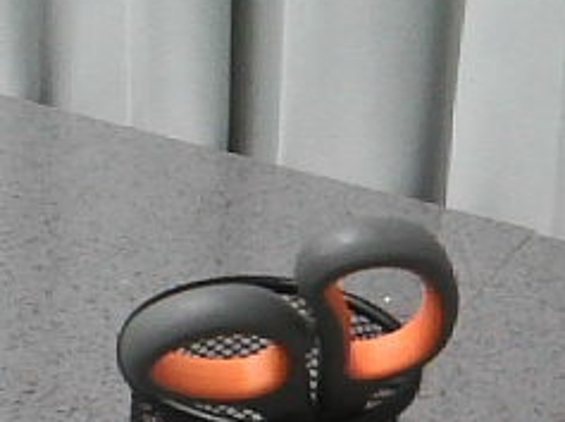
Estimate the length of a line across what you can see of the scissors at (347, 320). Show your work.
True size ≈ 7.3 cm
Opposite edges: (151, 395), (454, 280)
Size in pixels = √((454 - 151)² + (395 - 280)²) = 324 px
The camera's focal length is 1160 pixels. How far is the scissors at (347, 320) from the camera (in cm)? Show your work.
Depth = focal length · true size / size in pixels = 1160 · 7.3 / 324 = 26.1 cm
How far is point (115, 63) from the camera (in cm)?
80.5
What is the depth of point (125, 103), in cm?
81.0
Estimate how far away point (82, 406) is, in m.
0.48
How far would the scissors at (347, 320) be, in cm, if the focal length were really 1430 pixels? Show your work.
Depth = focal length · true size / size in pixels = 1430 · 7.3 / 324 = 32.2 cm
